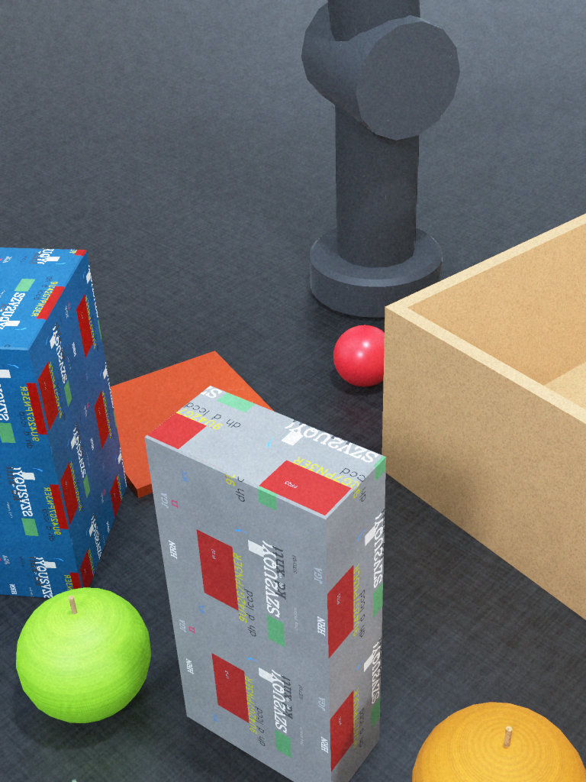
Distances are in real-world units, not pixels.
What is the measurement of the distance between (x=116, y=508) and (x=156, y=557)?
48 millimetres

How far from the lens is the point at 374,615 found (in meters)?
0.432

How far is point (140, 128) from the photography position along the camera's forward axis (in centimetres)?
112.7

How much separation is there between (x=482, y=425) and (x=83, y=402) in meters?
0.214

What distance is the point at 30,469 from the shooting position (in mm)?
516

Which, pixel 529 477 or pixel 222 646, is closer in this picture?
pixel 222 646

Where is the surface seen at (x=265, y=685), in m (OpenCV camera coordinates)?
(-0.012, 0.127, 0.445)

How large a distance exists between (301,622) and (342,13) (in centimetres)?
44.3

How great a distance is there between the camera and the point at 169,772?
1.580 ft

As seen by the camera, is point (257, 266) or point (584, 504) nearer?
point (584, 504)

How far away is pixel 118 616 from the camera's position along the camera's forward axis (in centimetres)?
48.9

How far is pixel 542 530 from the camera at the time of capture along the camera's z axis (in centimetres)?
54.7

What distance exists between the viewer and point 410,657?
531mm

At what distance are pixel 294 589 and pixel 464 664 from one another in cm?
16.9

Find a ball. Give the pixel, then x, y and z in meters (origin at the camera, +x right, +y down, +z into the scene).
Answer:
[360,356], at (0.046, -0.023, 0.696)

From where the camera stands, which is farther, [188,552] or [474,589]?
[474,589]

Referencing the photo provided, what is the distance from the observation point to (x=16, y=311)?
498mm

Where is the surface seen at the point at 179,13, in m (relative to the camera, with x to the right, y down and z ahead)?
(-0.162, -0.540, 1.475)
